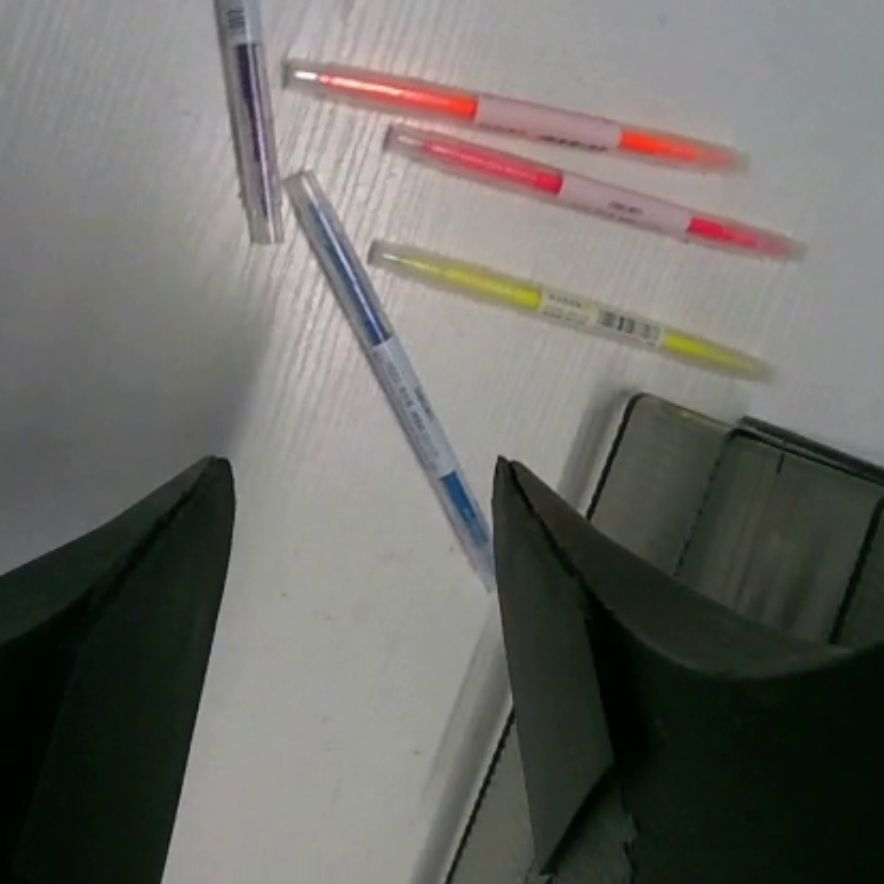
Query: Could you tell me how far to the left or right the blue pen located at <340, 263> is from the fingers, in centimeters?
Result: 1.0 centimeters left.
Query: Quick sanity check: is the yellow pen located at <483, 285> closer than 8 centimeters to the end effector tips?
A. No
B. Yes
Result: A. No
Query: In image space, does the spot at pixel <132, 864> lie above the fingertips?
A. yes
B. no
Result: B. no
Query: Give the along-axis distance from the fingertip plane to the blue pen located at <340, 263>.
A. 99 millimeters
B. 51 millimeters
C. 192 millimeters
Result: A. 99 millimeters
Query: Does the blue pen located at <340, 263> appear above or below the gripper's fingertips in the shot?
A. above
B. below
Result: A. above
